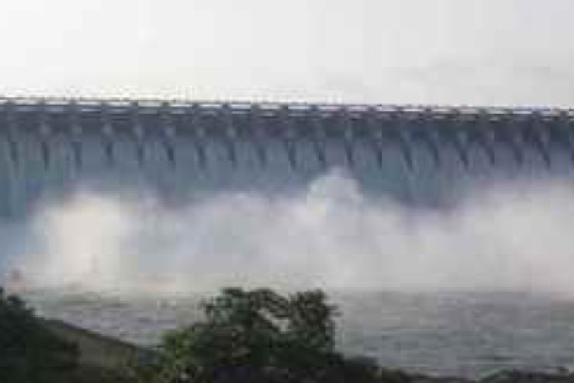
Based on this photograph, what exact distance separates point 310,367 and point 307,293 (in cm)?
137

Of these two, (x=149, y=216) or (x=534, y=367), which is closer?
(x=534, y=367)

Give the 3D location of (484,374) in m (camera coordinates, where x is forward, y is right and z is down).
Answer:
(47.88, 5.52, 5.12)

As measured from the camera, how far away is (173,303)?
6808cm

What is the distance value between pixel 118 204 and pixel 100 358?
4004 centimetres

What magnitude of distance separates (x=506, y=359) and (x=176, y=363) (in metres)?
27.1

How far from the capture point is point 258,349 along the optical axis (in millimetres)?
25975

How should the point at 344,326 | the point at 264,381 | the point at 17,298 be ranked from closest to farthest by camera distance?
the point at 264,381, the point at 17,298, the point at 344,326

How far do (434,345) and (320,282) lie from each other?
2519cm

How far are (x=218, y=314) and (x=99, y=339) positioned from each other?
53.0ft

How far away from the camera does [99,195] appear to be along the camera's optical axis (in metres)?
77.9

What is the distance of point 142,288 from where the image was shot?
7555 cm

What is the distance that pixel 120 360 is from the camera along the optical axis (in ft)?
125

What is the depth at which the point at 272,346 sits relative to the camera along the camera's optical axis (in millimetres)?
26105

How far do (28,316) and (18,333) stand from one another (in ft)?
5.89

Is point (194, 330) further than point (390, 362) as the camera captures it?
No

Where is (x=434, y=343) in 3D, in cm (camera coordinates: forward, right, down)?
(5571, 478, 493)

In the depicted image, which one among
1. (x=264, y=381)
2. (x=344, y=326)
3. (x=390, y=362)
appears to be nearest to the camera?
(x=264, y=381)

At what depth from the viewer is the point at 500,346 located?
2168 inches

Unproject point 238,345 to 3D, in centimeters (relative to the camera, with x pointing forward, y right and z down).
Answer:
(2600, -74, 234)

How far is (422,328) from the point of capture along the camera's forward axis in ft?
199

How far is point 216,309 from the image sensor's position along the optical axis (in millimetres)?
26750

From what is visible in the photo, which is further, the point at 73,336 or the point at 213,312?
the point at 73,336
